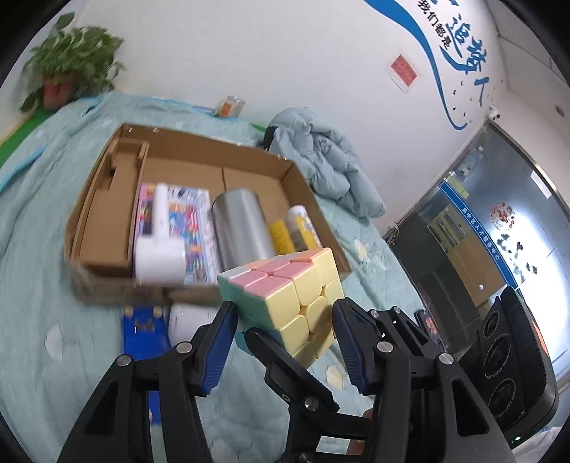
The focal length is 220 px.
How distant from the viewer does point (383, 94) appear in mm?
997

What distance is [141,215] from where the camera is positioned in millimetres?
276

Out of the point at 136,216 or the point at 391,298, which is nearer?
the point at 136,216

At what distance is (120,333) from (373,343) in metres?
0.280

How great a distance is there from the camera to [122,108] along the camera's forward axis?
18.71 inches

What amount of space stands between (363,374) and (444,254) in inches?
103.32

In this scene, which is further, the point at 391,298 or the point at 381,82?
the point at 381,82

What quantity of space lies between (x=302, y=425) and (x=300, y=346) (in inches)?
1.79

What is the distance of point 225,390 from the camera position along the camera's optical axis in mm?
230

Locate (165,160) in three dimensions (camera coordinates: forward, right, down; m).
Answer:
(0.424, -0.278, -0.200)

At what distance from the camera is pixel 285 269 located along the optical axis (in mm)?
126

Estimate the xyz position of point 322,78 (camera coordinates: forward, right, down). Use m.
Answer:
(0.844, 0.187, -0.840)

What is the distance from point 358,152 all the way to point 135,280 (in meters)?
1.500

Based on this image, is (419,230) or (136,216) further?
(419,230)

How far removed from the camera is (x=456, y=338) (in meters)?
1.763

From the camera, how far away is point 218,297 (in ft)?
0.921

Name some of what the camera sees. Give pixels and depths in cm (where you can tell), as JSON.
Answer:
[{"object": "quilt", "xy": [46, 249]}, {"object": "box", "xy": [314, 217]}, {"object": "cube", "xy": [289, 302], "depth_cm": 11.1}]

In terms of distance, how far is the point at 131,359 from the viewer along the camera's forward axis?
0.062 meters
